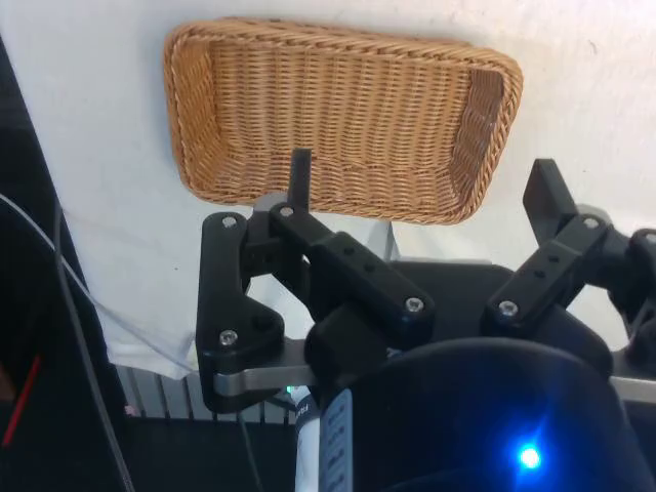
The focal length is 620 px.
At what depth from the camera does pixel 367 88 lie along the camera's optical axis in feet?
1.895

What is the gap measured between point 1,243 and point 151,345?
740 millimetres

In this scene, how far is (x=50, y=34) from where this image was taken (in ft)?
1.852

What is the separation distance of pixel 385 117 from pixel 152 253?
1.129ft

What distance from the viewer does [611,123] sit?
0.606 meters

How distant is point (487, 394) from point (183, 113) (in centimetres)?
49.0

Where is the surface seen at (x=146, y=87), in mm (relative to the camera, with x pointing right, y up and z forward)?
(-176, 162, 599)

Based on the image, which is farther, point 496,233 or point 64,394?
point 64,394

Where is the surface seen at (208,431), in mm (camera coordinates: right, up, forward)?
(-207, -298, 1070)

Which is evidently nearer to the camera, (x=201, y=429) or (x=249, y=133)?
(x=249, y=133)

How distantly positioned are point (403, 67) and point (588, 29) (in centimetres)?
16.0

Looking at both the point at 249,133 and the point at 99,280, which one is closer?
the point at 249,133

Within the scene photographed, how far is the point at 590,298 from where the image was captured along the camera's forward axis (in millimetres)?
788

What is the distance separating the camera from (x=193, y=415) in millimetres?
1043

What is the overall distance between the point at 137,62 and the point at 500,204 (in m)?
0.398

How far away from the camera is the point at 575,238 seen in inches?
6.37

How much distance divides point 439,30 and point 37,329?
1.301 metres

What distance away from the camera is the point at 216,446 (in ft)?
3.473

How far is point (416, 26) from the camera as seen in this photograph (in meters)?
0.545

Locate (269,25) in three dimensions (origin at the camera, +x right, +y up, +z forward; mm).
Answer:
(-50, 191, 517)

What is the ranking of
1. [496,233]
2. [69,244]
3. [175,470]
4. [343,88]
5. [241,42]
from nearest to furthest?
[241,42], [343,88], [496,233], [69,244], [175,470]

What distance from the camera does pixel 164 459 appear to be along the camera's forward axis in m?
1.043

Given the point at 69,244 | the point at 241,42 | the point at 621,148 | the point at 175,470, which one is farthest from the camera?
the point at 175,470
